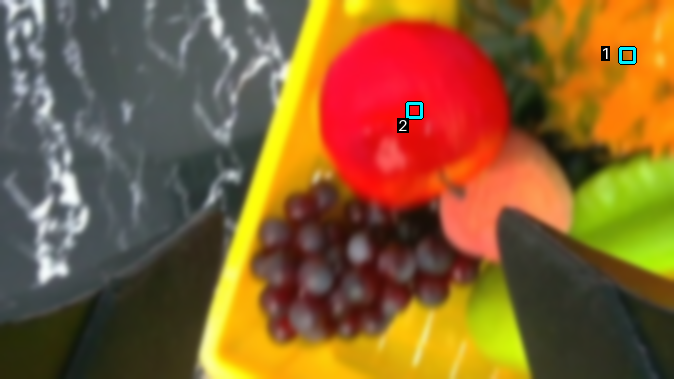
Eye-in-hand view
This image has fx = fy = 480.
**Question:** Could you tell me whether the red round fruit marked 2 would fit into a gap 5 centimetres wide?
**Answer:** no

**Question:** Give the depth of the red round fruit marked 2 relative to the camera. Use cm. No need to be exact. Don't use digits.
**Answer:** eighteen centimetres

